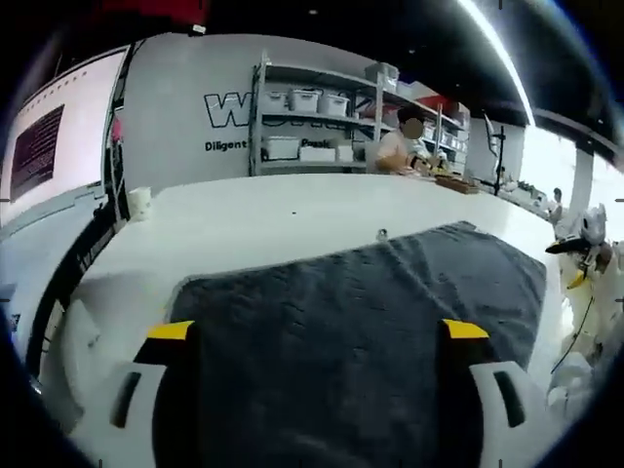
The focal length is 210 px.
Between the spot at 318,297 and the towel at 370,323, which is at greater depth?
The spot at 318,297.
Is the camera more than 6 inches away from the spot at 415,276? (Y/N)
Y.
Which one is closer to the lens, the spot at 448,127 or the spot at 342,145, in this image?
The spot at 342,145.
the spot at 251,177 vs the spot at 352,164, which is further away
The spot at 352,164.
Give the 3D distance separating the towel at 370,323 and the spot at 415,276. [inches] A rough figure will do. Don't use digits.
Five inches.
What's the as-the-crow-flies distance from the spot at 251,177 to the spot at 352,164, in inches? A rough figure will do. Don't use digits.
Eighty-five inches.
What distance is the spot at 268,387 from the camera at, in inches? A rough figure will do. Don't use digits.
Five inches.
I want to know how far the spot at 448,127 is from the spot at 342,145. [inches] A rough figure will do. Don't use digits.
One hundred sixteen inches.
